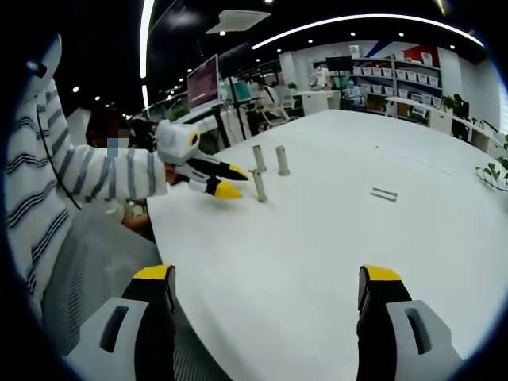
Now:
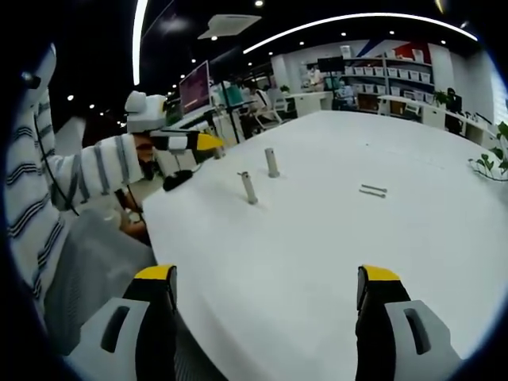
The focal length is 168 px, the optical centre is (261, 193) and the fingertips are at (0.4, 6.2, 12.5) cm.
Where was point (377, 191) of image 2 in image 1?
[388, 195]
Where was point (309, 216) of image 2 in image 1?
[320, 217]
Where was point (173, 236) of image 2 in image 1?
[178, 233]
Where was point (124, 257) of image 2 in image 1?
[127, 253]
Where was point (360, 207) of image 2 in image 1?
[370, 211]
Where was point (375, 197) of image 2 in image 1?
[385, 201]
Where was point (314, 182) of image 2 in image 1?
[325, 183]
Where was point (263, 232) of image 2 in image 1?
[272, 233]
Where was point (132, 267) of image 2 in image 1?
[135, 263]
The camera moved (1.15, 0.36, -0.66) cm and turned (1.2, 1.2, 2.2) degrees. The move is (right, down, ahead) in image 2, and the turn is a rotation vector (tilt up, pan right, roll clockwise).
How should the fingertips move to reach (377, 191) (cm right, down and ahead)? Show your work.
In image 1: (388, 195)
Lens distortion: too large to triangulate
Depth ≈ 25.7 cm
Right of the camera ≈ 21.3 cm
Down from the camera ≈ -0.4 cm
Offset = (right, down, depth) − fingertips = (21.3, -0.4, 25.7) − (0.4, 6.2, 12.5) = (20.9, -6.6, 13.2) cm
Between the fingers? no
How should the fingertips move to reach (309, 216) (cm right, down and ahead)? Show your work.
In image 1: (320, 217)
Lens distortion: small
With the camera's turn undone = (320, 217) rotated by (-1.2, -1.2, -2.2) degrees = (317, 218)
Disparity in x = 317 − 309 = 8 px, too small to triangulate
Depth ≈ 25.6 cm
Right of the camera ≈ 7.6 cm
Down from the camera ≈ 3.6 cm
Offset = (right, down, depth) − fingertips = (7.6, 3.6, 25.6) − (0.4, 6.2, 12.5) = (7.2, -2.6, 13.1) cm
Between the fingers? no
